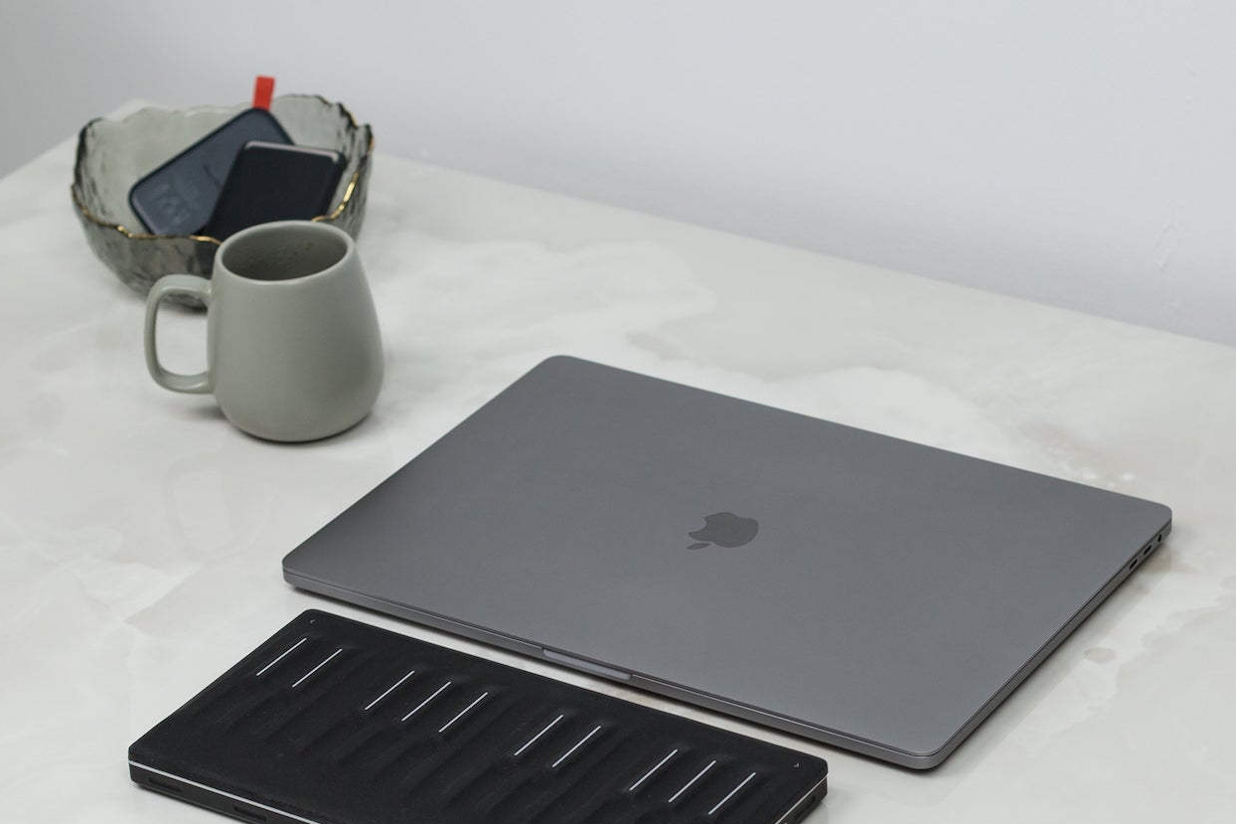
### Can you measure the ceramic mug at <282, 331> to the laptop at <731, 555>? Answer in a sentence.
The Euclidean distance from the ceramic mug at <282, 331> to the laptop at <731, 555> measures 0.25 metres.

### I need to know: is the ceramic mug at <282, 331> over 1 metre from the camera? (Y/N)
Y

### Next, the distance between pixel <670, 578> and pixel <321, 44>. Answer in a sentence.
From pixel <670, 578> to pixel <321, 44> it is 0.61 metres.

### What distance separates the laptop at <731, 555> from the camera? Answer in a sentence.
The image puts the laptop at <731, 555> at a depth of 1.98 metres.

### How distant is pixel <833, 621> from pixel <465, 427>? Answer in a sentence.
The straight-line distance between pixel <465, 427> and pixel <833, 621> is 0.26 metres.

### Compared with pixel <321, 44>, is pixel <670, 578> closer to the camera? (Y/N)
Y

### I need to know if pixel <833, 621> is closer than 1.3 metres to the camera. (Y/N)
N

